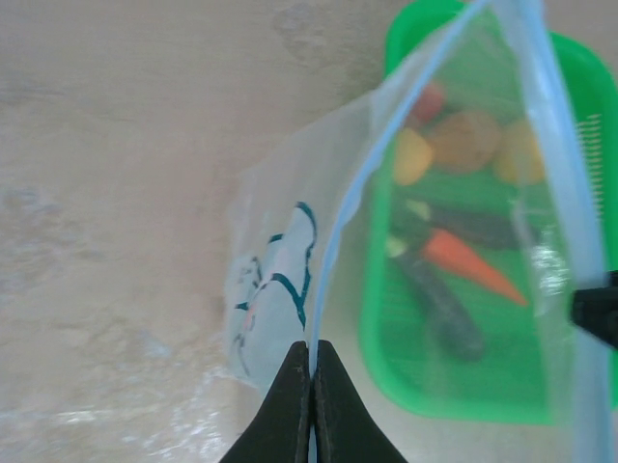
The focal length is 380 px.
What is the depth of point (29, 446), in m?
0.303
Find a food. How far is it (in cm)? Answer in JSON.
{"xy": [464, 140], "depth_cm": 39.8}
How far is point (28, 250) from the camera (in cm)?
32.5
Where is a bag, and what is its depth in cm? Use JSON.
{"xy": [479, 229], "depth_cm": 40.4}
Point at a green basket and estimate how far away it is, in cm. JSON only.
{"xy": [496, 400], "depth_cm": 31.3}
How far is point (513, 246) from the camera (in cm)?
40.3
